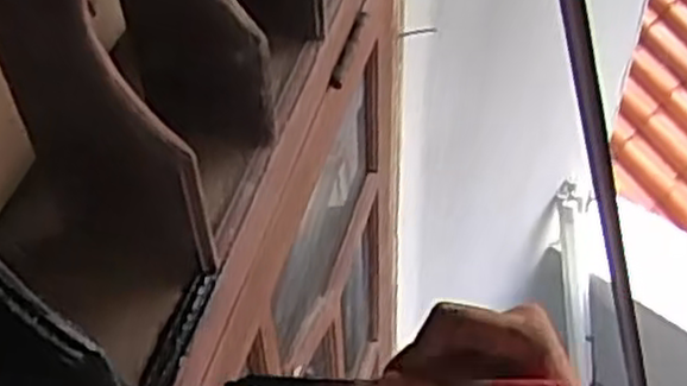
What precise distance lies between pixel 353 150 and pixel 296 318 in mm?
174

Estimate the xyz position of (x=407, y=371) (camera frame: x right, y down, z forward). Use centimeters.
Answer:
(3.1, 8.6, 43.0)

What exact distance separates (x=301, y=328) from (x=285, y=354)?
0.036 meters

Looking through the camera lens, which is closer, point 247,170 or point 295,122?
point 247,170

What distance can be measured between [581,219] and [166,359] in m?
1.454

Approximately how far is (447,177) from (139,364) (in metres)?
1.190

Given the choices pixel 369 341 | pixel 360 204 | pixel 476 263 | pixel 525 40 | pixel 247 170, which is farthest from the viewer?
pixel 476 263

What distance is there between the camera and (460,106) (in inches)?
57.89

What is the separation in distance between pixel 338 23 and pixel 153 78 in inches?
6.15

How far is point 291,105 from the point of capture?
56.3cm

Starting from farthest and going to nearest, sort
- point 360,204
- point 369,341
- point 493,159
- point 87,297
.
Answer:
point 493,159 → point 369,341 → point 360,204 → point 87,297

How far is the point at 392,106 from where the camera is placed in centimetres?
93.0

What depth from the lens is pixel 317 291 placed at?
0.794m

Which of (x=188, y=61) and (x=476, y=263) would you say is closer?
(x=188, y=61)

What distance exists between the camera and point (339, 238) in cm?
84.8

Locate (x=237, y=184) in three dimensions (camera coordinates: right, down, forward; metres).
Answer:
(-0.061, -0.005, 0.512)

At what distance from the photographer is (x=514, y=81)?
1.483 meters

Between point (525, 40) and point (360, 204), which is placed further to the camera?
point (525, 40)

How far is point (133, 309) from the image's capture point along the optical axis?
45.8cm

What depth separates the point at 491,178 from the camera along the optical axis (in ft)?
5.386

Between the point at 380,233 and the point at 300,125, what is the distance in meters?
0.509

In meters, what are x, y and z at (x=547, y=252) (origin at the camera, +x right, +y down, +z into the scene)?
(0.424, 0.123, 1.838)

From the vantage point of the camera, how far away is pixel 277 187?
55.8cm
